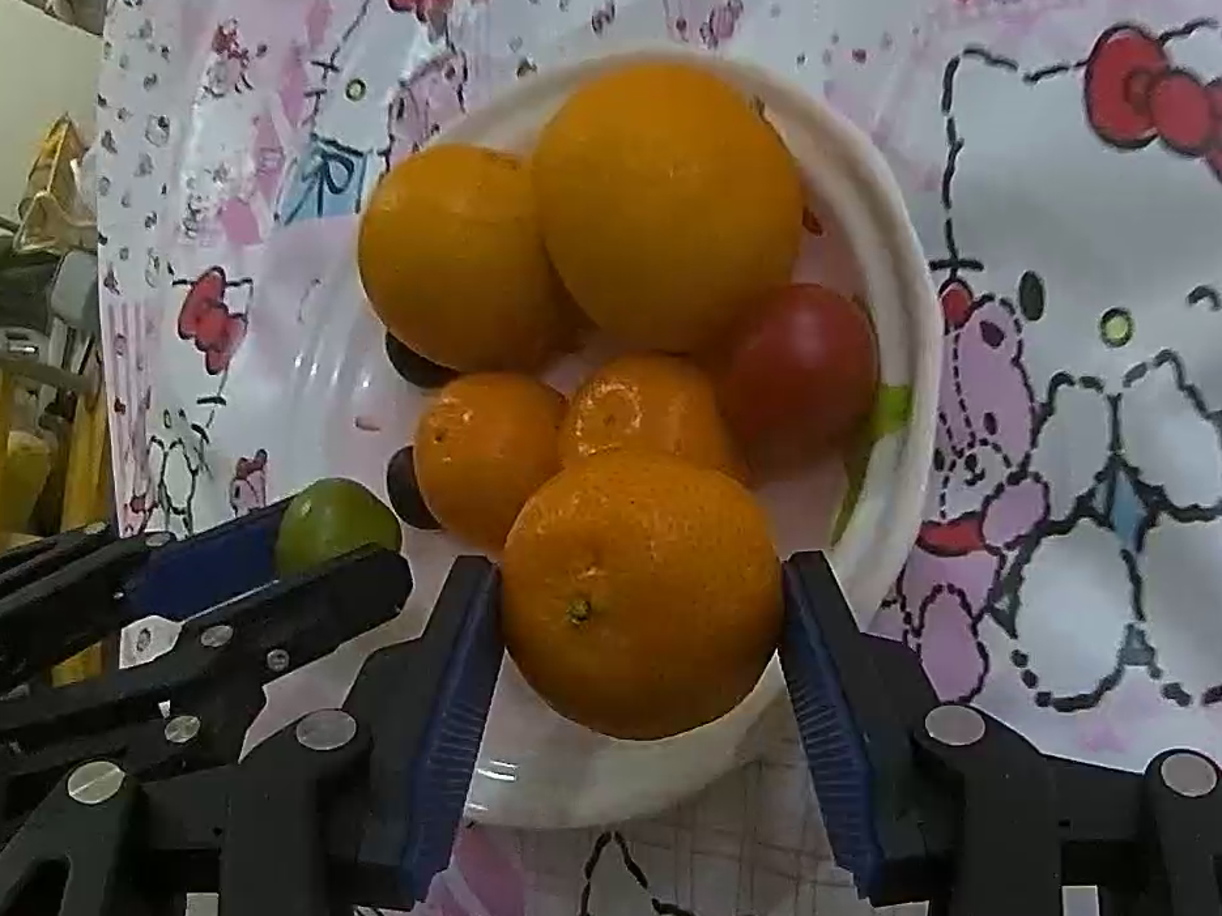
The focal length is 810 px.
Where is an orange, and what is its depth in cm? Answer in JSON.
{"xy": [639, 586], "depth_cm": 10.6}
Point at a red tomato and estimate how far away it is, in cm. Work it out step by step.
Pixel: (799, 356)
Edge pixels: (762, 297), (835, 449)
Size in the image = √((835 - 762)² + (449 - 297)²) = 169 px
Physical size ≈ 3.2 cm
Distance = focal length · physical size / size in the image = 810 · 3.2 / 169 = 15.3 cm
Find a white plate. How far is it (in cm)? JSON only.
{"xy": [544, 774], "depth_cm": 16.2}
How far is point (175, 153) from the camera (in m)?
0.385
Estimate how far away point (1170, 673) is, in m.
0.109
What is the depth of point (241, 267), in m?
0.294
